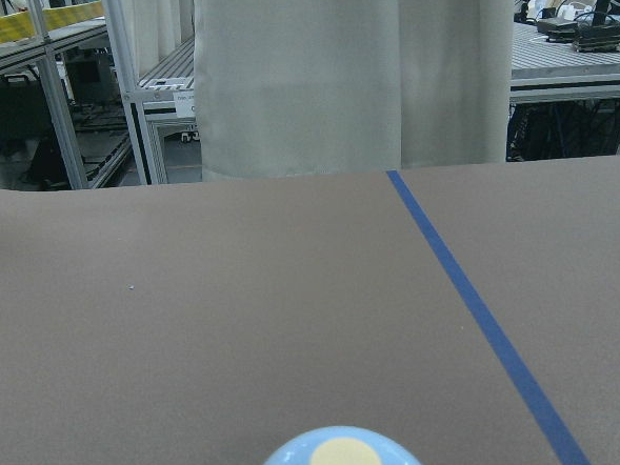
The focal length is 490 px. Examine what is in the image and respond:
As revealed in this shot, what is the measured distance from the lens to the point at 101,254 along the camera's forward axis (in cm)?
34.6

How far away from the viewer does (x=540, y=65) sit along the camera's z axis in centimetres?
102.7

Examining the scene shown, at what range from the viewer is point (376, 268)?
312mm

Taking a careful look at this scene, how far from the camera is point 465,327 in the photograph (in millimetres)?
257

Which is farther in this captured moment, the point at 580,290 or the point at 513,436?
the point at 580,290

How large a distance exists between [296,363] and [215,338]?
4.8 centimetres

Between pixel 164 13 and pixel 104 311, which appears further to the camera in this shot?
pixel 164 13

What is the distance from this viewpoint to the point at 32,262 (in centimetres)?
34.0

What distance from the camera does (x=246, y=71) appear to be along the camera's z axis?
0.946 metres

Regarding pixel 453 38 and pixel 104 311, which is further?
pixel 453 38

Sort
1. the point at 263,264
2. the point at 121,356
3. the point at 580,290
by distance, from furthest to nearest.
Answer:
the point at 263,264 → the point at 580,290 → the point at 121,356

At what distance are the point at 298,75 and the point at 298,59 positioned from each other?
2.9 cm

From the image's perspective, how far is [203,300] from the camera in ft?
0.954

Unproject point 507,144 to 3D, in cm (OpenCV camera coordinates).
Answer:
(39.9, -17.7, 99.2)

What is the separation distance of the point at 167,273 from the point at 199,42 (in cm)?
72.8

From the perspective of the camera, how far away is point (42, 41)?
6.242ft

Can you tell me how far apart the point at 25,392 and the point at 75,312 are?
6.2cm

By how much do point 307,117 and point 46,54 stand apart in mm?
1491

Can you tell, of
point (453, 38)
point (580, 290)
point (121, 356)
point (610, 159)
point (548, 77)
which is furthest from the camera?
point (548, 77)

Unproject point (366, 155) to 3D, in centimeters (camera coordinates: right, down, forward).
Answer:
(11.7, -15.9, 100.8)

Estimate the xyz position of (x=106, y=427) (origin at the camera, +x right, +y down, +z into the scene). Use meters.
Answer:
(-0.088, 0.084, 0.209)

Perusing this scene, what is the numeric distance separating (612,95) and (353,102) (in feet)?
1.817

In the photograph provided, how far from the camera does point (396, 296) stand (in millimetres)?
285
